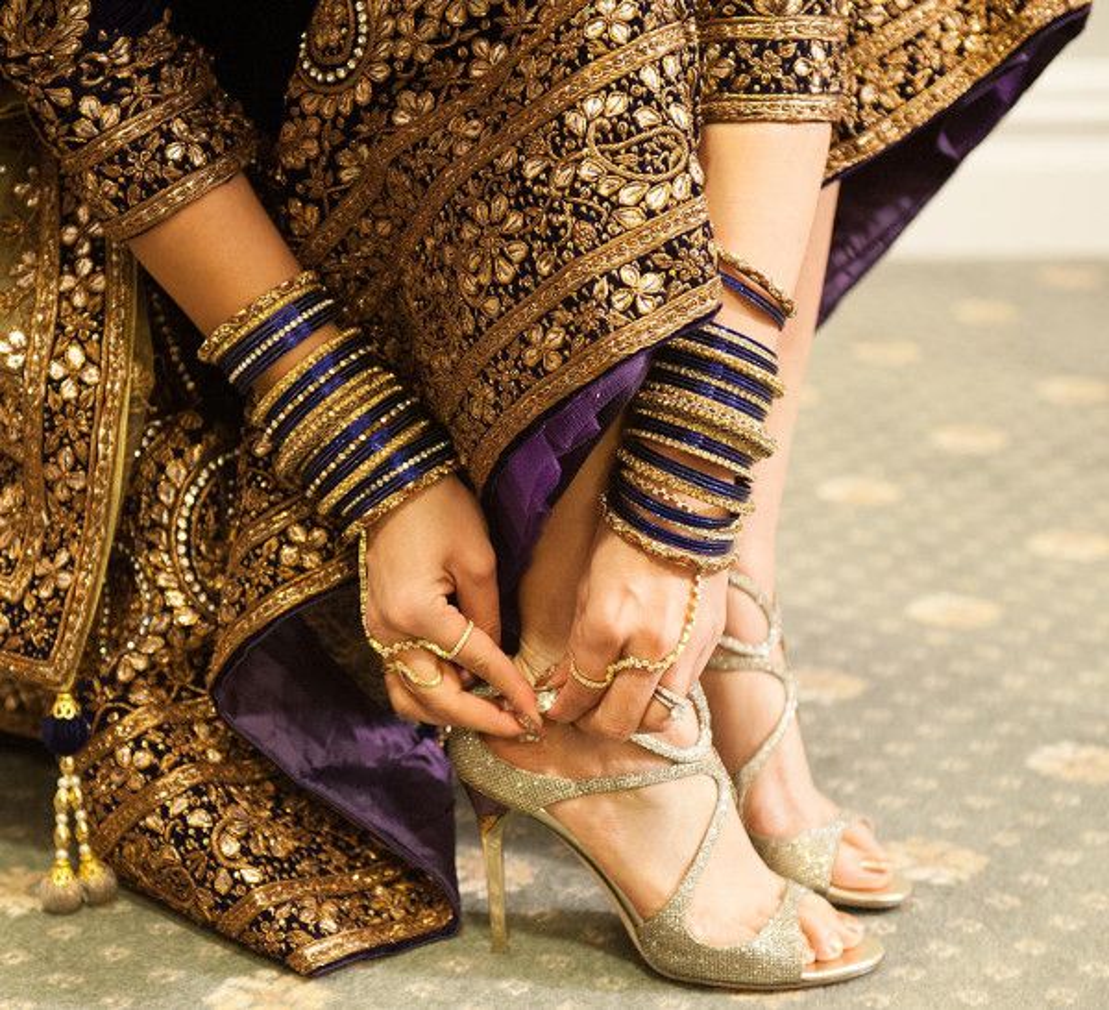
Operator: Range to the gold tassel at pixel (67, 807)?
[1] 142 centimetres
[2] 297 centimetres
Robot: 1
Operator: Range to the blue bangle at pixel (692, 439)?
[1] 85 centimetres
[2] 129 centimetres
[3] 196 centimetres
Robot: 2
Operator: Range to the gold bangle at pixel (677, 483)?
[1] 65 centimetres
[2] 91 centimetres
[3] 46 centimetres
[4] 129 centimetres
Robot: 4
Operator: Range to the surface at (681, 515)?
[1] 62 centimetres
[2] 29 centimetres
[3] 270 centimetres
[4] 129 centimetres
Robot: 4
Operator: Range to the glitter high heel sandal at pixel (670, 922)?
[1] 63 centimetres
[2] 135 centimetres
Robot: 2
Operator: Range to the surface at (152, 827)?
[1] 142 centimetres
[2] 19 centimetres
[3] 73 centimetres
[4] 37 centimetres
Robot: 1
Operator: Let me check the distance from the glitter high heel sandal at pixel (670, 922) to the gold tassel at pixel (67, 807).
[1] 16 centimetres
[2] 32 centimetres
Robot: 2
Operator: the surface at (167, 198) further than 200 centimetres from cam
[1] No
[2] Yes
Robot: 1
